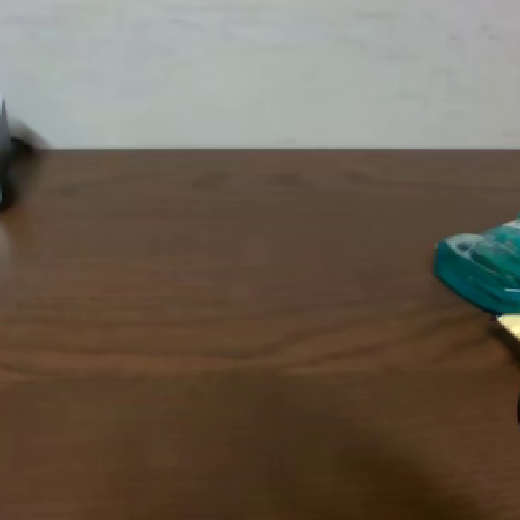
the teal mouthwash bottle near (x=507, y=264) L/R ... right
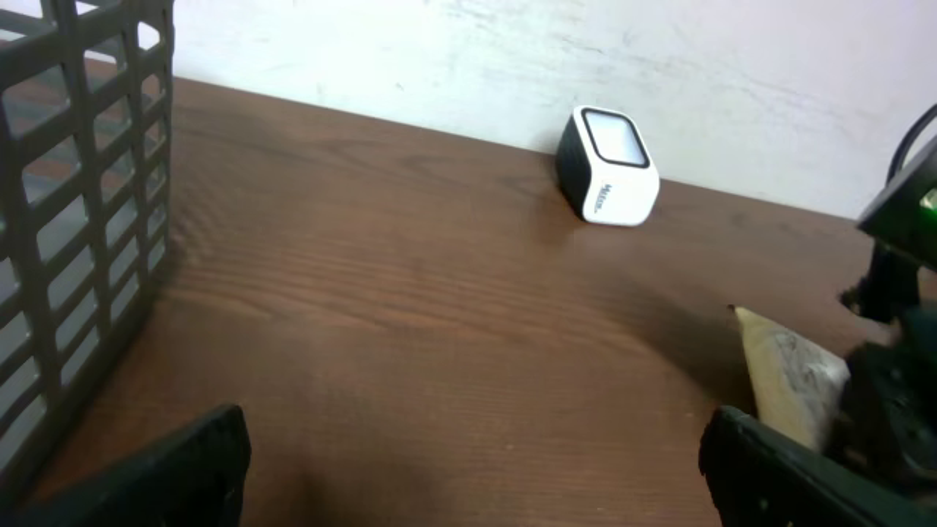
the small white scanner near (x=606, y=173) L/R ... right
